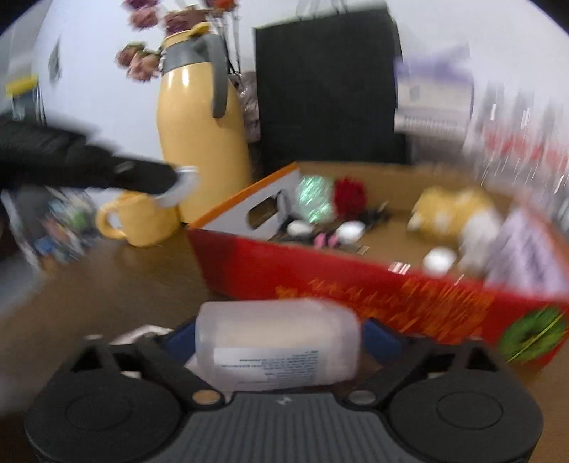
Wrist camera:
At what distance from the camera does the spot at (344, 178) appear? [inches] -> That's 13.1 inches.
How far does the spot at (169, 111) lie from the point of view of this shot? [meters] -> About 0.315 meters from the camera.
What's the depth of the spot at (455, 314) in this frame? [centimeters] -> Roughly 13.9 centimeters from the viewpoint.
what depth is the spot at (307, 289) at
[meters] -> Its depth is about 0.189 meters.
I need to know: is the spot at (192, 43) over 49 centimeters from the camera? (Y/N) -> N
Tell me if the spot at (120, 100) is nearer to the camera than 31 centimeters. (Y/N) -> N
